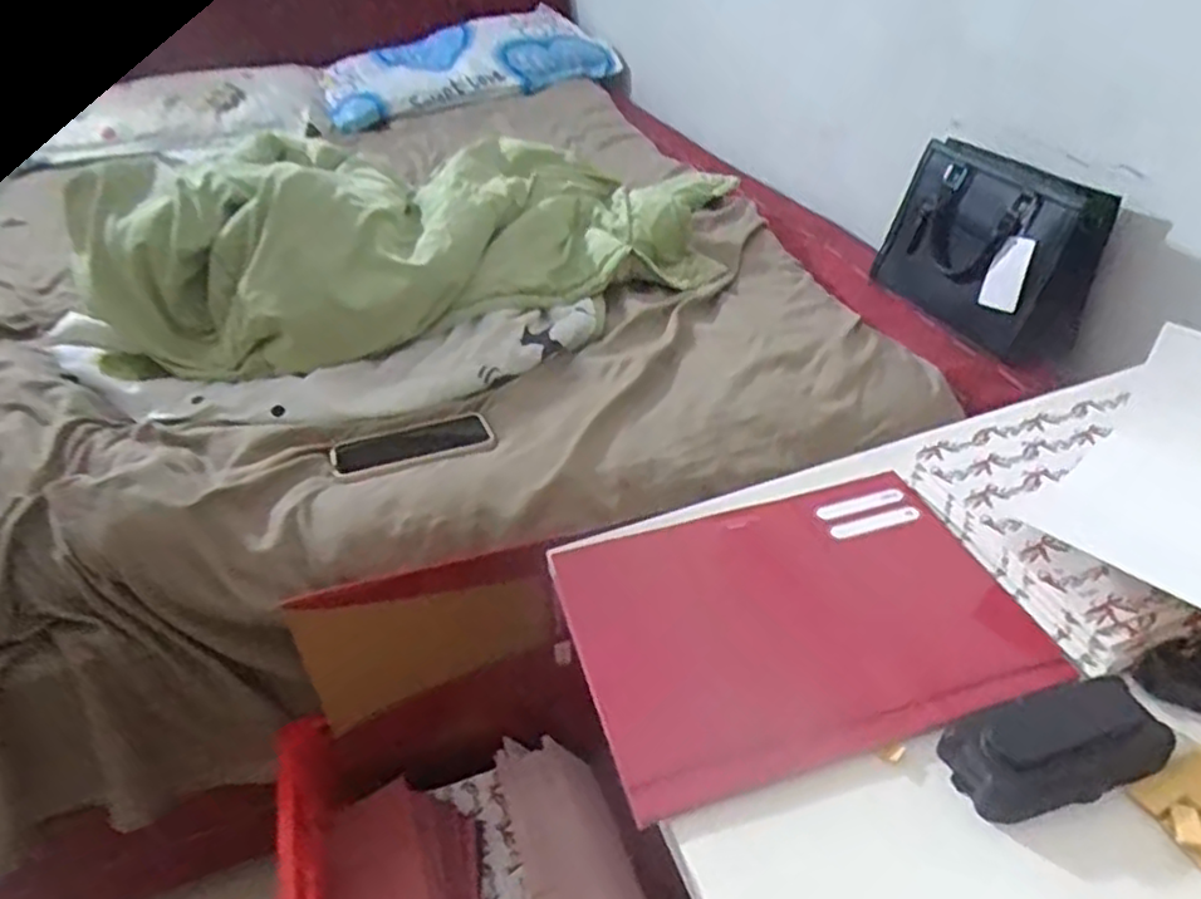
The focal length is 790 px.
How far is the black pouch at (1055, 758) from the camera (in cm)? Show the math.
Edges: (955, 788), (1160, 721)
Real size: about 11.0 cm
Size in the image = sqrt((1160 - 955)^2 + (788 - 721)^2) = 216 px
Distance = focal length * real size / size in the image = 790 * 11.0 / 216 = 40.2 cm
